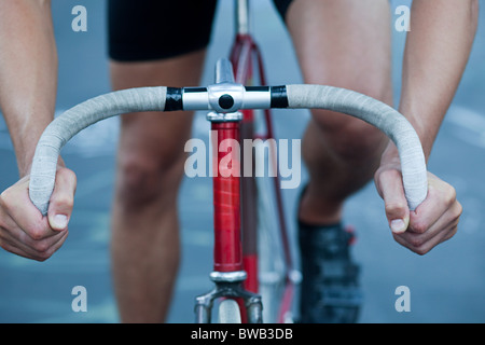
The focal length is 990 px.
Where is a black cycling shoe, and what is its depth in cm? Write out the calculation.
Location: (328, 275)
Endpoints: (322, 226), (333, 322)
Apparent span = √((333 − 322)² + (322 − 226)²) = 97 px
True span ≈ 14.0 cm
Depth = focal length × true span ÷ apparent span = 990 × 14.0 ÷ 97 = 142.9 cm
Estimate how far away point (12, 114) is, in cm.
95.2
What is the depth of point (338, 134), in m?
1.214
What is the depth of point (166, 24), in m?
1.341
